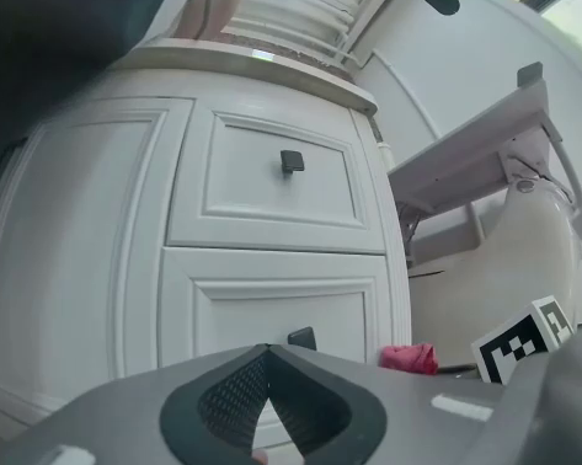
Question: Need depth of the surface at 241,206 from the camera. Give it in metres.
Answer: It's roughly 0.203 m from the lens.

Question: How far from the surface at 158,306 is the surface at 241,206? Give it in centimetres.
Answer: That's roughly 13.5 cm.

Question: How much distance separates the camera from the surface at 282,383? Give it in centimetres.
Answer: It's about 7.9 cm away.

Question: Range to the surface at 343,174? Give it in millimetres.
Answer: I'd say 291 mm.

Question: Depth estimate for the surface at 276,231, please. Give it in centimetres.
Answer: Roughly 20.7 cm.

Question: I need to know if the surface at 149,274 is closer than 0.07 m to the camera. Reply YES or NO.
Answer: NO

